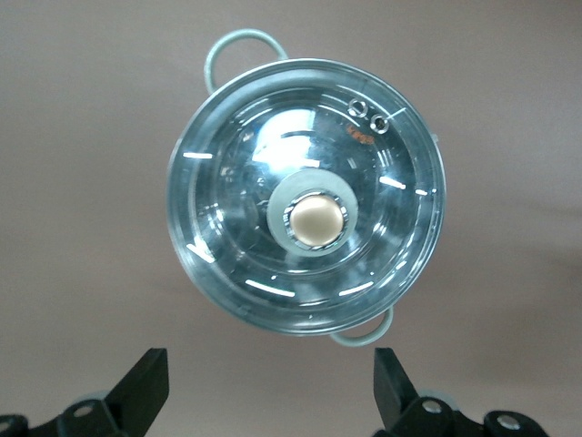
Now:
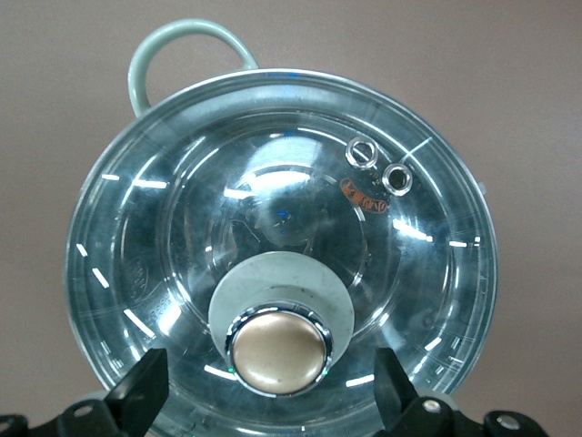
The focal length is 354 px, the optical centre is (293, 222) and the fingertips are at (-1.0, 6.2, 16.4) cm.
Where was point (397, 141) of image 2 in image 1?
[379, 104]
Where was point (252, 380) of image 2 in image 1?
[302, 237]
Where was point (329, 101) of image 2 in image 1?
[334, 79]
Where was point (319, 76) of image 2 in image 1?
[328, 62]
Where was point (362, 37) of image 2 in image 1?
[349, 37]
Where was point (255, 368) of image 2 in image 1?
[304, 229]
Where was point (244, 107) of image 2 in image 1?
[282, 84]
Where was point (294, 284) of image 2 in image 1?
[322, 187]
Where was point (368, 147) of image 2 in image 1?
[361, 104]
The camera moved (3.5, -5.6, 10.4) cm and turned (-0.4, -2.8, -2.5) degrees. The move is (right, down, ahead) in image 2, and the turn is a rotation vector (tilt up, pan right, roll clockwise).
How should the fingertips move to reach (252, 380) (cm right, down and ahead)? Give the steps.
In image 1: (302, 237)
Lens distortion: small
Without the rotation = (302, 237) rotated by (0.4, 2.8, 2.5) degrees = (319, 235)
Parallax in y = 235 − 380 = -145 px
Pixels from centre = 235 − 222 = 13 px
Depth = (focal length × move down − pixels from centre × move ahead) / parallax = (354 × (-5.6) − 13 × 10.4) / (-145) = (-1982.4 − 135.2) / (-145) = -2117.6 / (-145) = 14.6 cm
Right of the camera = (x − centre x) × depth / focal length = (252 − 293) × 14.6 / 354 = -1.7 cm
Down from the camera = (y − centre y) × depth / focal length = (380 − 222) × 14.6 / 354 = 6.5 cm
Offset = (right, down, depth) − fingertips = (-1.7, 6.5, 14.6) − (-1.0, 6.2, 16.4) = (-0.7, 0.3, -1.8) cm
Between the fingers? yes
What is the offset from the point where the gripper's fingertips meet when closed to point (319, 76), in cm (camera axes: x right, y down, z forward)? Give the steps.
In image 1: (328, 62)
Lens distortion: small
Without the rotation = (328, 62) rotated by (0.4, 2.8, 2.5) degrees = (353, 60)
Parallax in x = 353 − 319 = 34 px
Pixels from centre = 353 − 293 = 60 px
Depth = (focal length × move right − pixels from centre × move ahead) / parallax = (354 × 3.5 − 60 × 10.4) / 34 = (1239 − 624) / 34 = 615 / 34 = 18.1 cm
Right of the camera = (x − centre x) × depth / focal length = (319 − 293) × 18.1 / 354 = 1.3 cm
Down from the camera = (y − centre y) × depth / focal length = (76 − 222) × 18.1 / 354 = -7.5 cm
Offset = (right, down, depth) − fingertips = (1.3, -7.5, 18.1) − (-1.0, 6.2, 16.4) = (2.3, -13.7, 1.7) cm
Between the fingers? no
